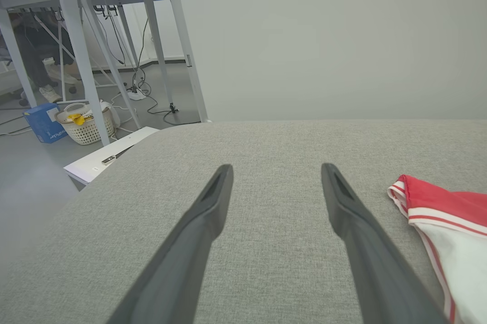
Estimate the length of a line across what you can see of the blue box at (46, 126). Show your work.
True span ~ 22.3 cm
Endpoints: (39, 105), (52, 142)
Apparent span = sqrt((52 - 39)**2 + (142 - 105)**2) = 39 px
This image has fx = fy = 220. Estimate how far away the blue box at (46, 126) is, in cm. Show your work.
Depth = focal length * true span / apparent span = 220 * 22.3 / 39 = 125.8 cm
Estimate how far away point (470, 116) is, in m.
0.583
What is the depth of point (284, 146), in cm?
34.2
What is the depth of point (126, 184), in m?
0.306
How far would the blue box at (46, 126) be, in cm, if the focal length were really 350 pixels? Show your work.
Depth = focal length * true span / apparent span = 350 * 22.3 / 39 = 200.1 cm
